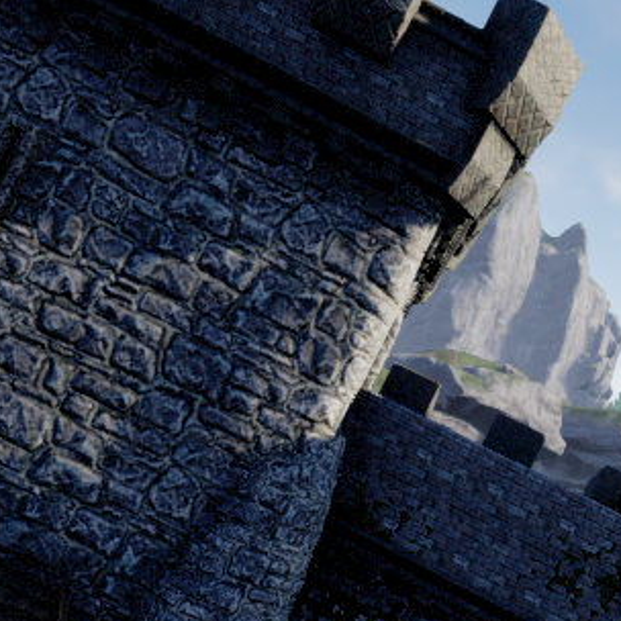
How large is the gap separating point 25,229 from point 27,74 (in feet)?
8.17

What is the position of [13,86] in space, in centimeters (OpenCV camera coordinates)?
(-463, -345, 1225)

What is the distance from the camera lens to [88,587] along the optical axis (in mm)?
11027

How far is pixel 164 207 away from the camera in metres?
11.8

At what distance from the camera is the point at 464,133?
11017 millimetres

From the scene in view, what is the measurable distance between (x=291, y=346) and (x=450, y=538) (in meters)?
4.66

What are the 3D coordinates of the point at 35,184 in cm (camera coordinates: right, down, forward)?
(-433, -191, 1201)

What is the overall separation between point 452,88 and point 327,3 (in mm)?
2273

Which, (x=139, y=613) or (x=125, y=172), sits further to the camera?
(x=125, y=172)

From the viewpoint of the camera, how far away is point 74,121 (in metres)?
12.1

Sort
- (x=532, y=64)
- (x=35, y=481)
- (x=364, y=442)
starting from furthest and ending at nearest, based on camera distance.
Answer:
(x=364, y=442)
(x=35, y=481)
(x=532, y=64)

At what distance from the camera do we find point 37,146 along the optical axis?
12052mm

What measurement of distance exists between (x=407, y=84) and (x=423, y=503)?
23.9 ft

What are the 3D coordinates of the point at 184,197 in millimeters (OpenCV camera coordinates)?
(-1972, -1776, 11778)

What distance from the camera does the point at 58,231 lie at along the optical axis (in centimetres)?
1187

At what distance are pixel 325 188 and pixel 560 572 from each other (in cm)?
801

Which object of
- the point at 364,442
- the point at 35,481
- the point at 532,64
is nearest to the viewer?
the point at 532,64

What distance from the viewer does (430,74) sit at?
441 inches

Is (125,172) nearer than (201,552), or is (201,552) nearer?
(201,552)

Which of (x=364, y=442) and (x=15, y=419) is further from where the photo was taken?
(x=364, y=442)

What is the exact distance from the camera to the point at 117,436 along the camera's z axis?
37.2 feet

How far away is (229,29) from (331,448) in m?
6.91

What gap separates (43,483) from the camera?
1133cm
